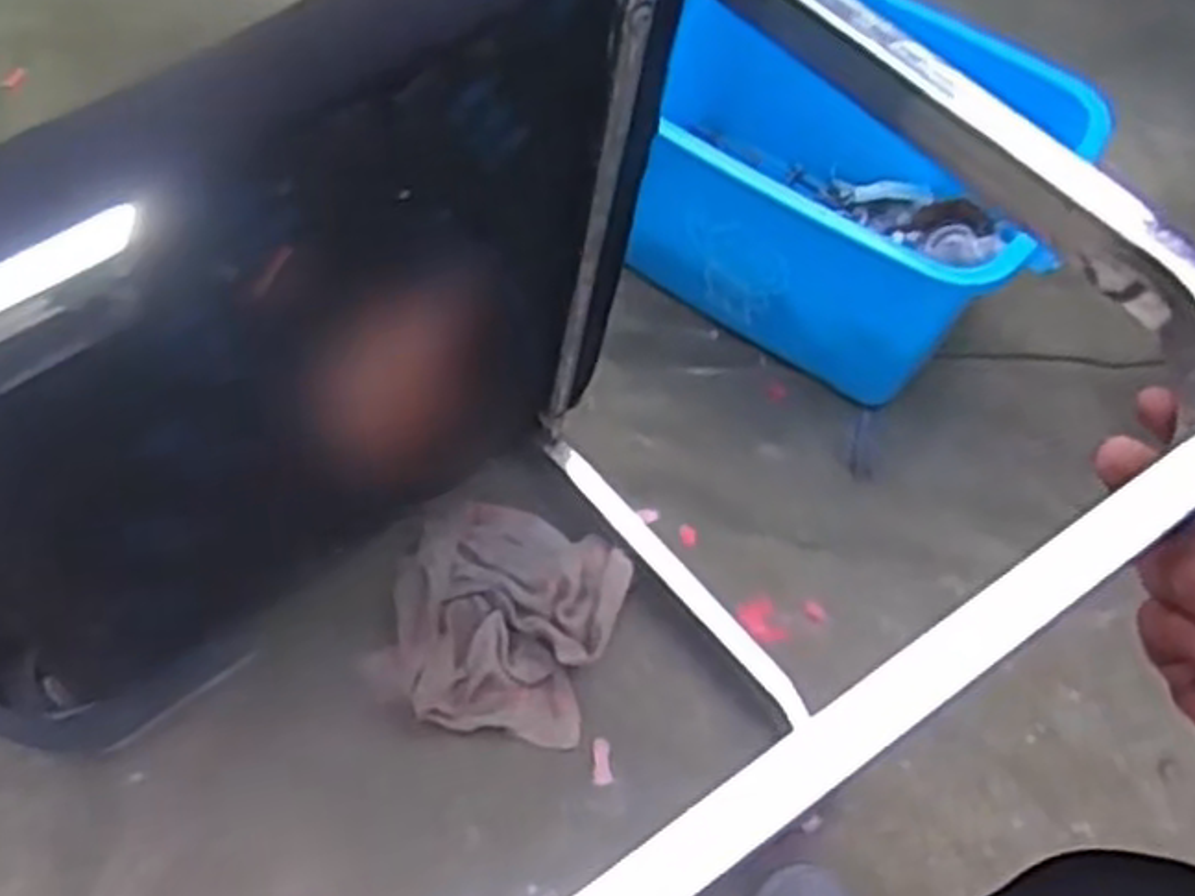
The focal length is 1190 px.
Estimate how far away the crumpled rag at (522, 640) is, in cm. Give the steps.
Edge pixels: (524, 509), (452, 733)
Actual span ≈ 18.4 cm
Apparent span = √((524 - 452)² + (733 - 509)²) = 235 px
Depth = focal length × actual span / apparent span = 1190 × 18.4 / 235 = 93.2 cm
